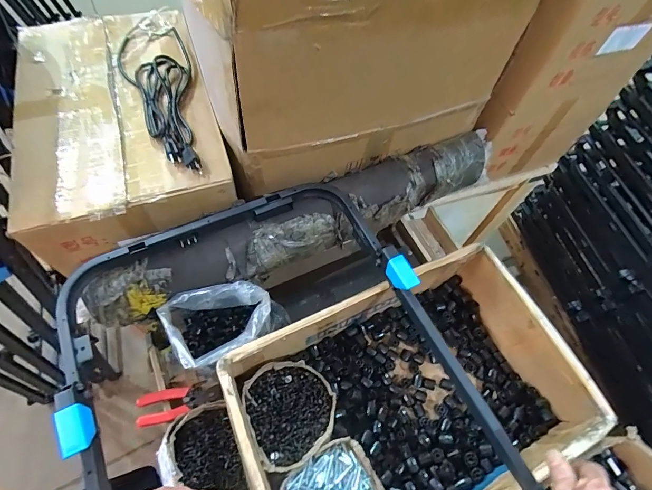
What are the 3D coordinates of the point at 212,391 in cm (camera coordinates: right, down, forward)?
(-22.2, 28.6, 70.4)

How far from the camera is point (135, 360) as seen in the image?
1325 millimetres

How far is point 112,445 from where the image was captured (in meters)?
1.213

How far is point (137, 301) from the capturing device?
609mm

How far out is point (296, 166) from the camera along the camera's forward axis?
0.685 metres

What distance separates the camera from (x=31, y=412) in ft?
5.142

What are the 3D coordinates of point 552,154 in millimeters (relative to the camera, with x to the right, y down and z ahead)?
(623, -247, 990)

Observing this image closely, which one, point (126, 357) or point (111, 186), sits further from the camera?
point (126, 357)

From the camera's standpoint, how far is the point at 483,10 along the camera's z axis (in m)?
0.530

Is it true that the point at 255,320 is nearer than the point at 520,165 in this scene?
Yes

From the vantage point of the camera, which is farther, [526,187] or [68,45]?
[526,187]

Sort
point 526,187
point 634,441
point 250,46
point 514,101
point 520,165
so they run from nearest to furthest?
point 250,46
point 634,441
point 514,101
point 520,165
point 526,187

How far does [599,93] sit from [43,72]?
1.192m

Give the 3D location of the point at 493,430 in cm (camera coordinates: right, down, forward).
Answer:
(24.1, 26.6, 51.9)

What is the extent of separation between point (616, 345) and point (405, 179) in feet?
3.435

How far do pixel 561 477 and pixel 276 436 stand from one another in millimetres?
400

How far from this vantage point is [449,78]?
63.5 cm

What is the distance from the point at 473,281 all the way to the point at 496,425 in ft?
0.979

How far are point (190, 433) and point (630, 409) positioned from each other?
138.1 cm

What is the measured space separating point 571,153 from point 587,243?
322 mm

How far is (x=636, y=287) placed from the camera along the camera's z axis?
1.092 m

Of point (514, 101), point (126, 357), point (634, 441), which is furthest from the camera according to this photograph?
point (126, 357)

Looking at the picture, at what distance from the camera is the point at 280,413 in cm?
61.8
